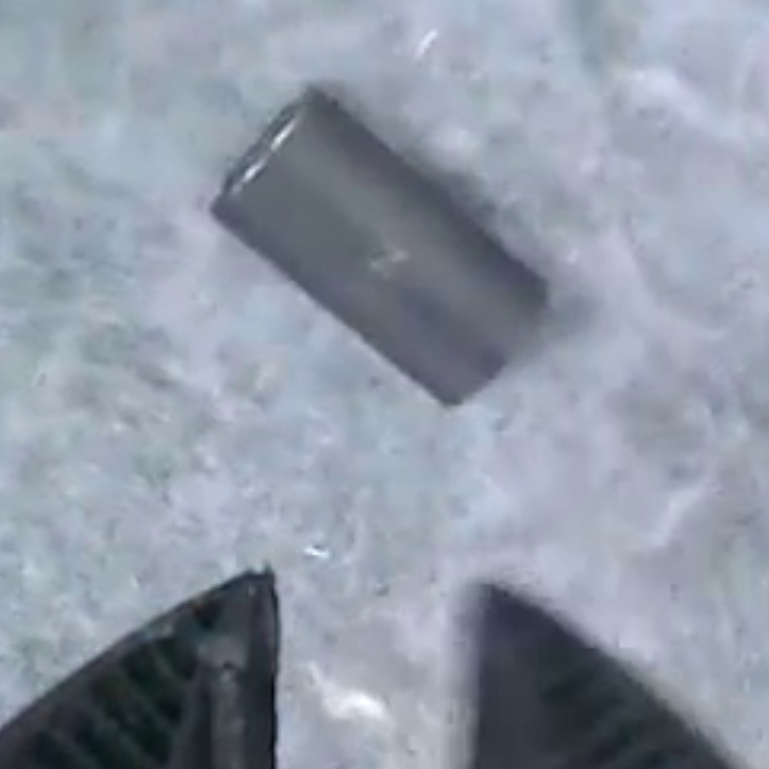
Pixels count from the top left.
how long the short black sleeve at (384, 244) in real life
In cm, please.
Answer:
It measures roughly 4.1 centimeters.
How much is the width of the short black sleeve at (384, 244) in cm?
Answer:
My estimate is 2.2 centimeters.
